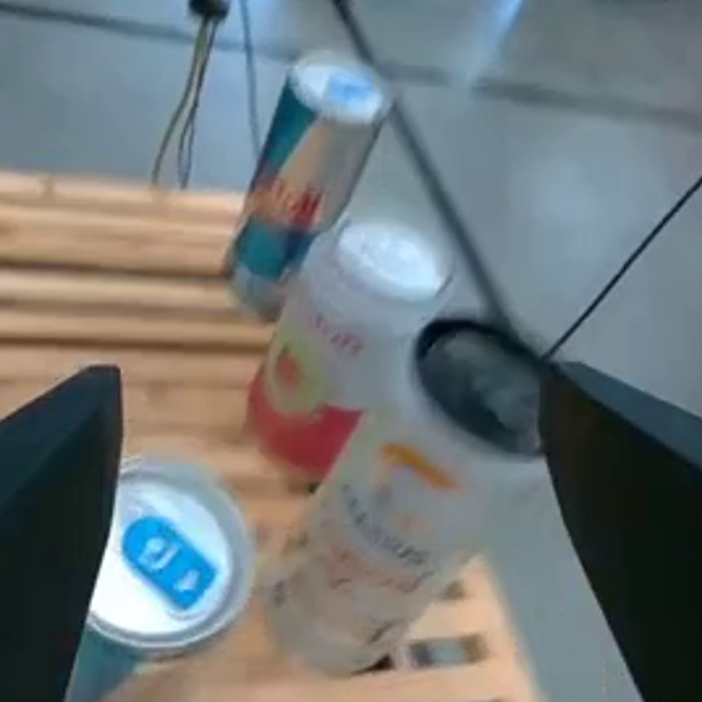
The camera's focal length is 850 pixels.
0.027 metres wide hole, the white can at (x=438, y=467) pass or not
no
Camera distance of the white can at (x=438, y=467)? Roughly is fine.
0.25 metres
